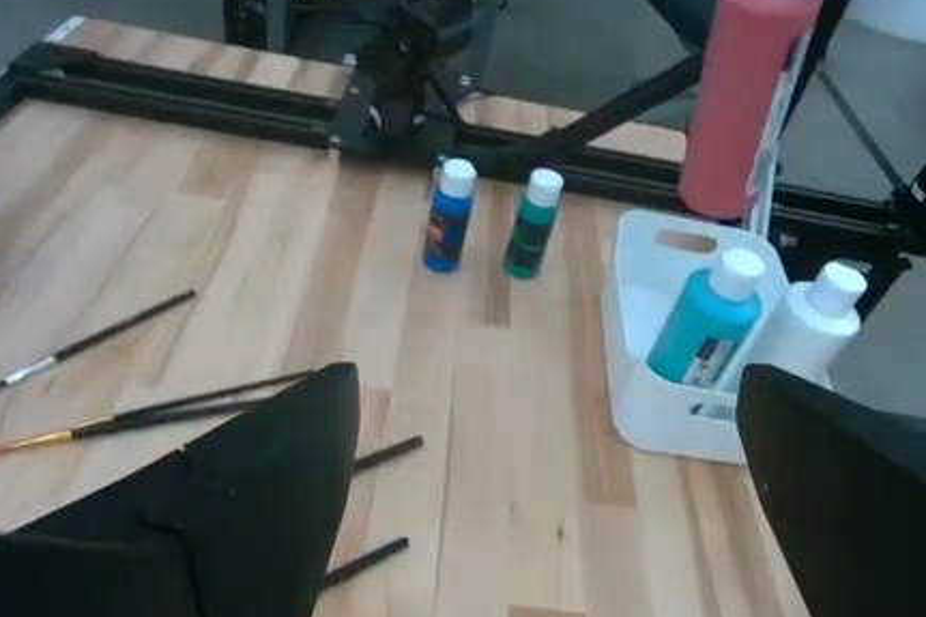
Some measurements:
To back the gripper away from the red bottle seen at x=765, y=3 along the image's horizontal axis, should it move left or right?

left

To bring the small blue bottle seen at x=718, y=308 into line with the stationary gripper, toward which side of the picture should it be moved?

left

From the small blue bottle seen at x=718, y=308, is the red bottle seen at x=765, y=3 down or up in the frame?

up

